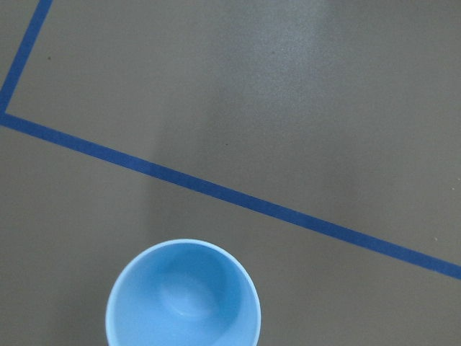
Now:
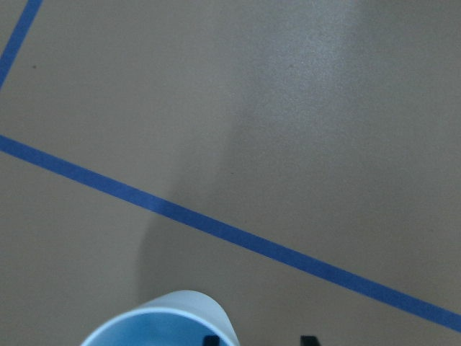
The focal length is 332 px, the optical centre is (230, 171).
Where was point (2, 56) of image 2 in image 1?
[20, 49]
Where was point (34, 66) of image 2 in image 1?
[50, 57]
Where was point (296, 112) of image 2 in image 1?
[278, 92]
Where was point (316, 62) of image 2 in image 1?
[294, 49]
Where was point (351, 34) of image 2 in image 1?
[322, 24]
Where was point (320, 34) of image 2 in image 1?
[297, 25]
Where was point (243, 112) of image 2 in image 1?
[234, 93]
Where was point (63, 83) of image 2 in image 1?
[76, 71]
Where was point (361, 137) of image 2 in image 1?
[333, 111]
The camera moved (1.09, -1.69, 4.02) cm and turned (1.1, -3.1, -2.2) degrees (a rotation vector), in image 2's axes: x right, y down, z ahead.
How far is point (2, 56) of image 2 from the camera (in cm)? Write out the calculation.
Match in image 1: (20, 49)
Lens distortion: small
With the camera's turn undone = (20, 49) rotated by (-1.1, 3.1, 2.2) degrees = (50, 53)
Shift in x = 50 - 2 = 48 px
Pixels from centre = 50 - 230 = -180 px
Depth = (focal length * move right - pixels from centre * move ahead) / shift = (332 * 1.09 - (-180) * 4.02) / 48 = (361.88 - (-723.6)) / 48 = 1085.48 / 48 = 22.6 cm
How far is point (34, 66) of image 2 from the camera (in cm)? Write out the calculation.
Match in image 1: (50, 57)
Lens distortion: small
With the camera's turn undone = (50, 57) rotated by (-1.1, 3.1, 2.2) degrees = (78, 61)
Shift in x = 78 - 34 = 44 px
Pixels from centre = 78 - 230 = -152 px
Depth = (focal length * move right - pixels from centre * move ahead) / shift = (332 * 1.09 - (-152) * 4.02) / 44 = (361.88 - (-611.04)) / 44 = 972.92 / 44 = 22.1 cm
